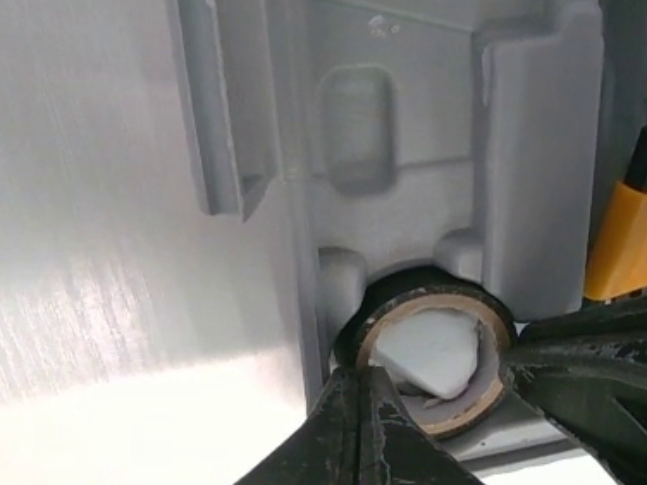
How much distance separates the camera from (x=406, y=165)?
0.447 feet

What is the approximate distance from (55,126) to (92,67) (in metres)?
0.013

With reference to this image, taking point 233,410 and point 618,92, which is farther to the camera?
point 233,410

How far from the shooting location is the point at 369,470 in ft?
0.287

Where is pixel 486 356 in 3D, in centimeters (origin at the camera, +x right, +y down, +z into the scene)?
(3.8, 2.7, 15.3)

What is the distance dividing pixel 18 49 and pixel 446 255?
0.090 metres

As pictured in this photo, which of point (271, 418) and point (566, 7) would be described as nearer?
point (566, 7)

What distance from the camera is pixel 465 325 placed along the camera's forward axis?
0.491 feet

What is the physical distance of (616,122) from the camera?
142 mm

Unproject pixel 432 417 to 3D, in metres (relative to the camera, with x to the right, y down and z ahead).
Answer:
(0.026, 0.042, 0.157)

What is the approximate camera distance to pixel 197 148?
10.1cm

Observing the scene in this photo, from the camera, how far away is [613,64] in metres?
0.138

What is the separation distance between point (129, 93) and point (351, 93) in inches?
1.64

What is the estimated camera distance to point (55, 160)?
0.437ft

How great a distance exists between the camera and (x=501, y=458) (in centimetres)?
16.2

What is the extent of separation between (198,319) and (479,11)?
0.086 m

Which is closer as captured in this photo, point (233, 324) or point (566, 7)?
point (566, 7)

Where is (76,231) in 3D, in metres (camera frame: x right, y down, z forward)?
(-0.050, -0.002, 0.139)

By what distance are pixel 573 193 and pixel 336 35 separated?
60 mm

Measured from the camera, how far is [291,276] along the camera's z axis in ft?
0.465

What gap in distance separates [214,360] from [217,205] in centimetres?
6.2
